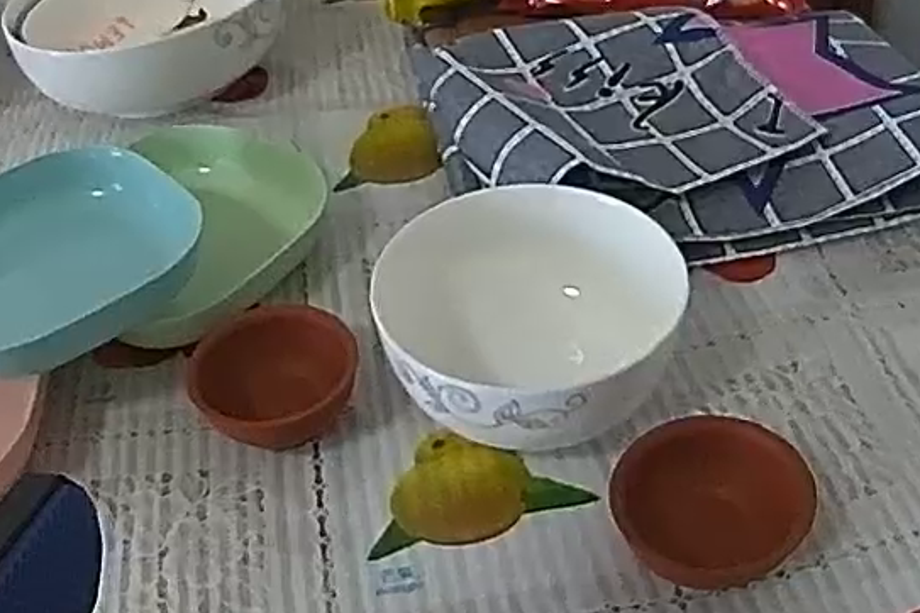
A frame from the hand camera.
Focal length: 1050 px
> Hit the blue plate at pixel column 72, row 246 from its left side, as seen in the image: would it move toward the picture's middle? Answer in JSON.
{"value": "yes"}
> For someone standing in front of the camera and facing it, is the blue plate at pixel column 72, row 246 to their right or left? Answer in JSON.
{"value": "right"}
